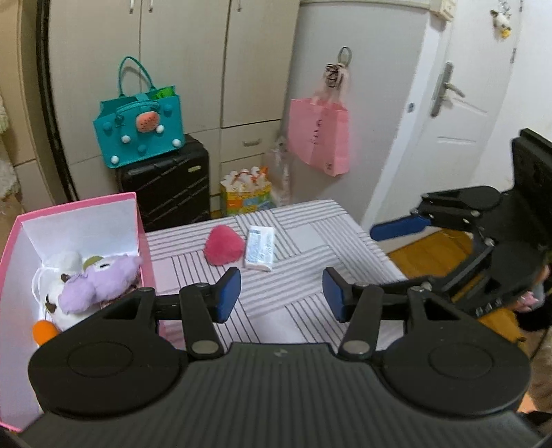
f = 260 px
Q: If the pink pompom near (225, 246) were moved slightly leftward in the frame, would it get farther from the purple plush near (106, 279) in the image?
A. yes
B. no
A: B
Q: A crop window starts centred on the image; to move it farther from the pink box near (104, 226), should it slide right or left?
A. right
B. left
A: A
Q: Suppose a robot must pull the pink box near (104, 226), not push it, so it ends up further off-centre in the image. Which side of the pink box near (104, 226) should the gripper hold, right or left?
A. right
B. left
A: B
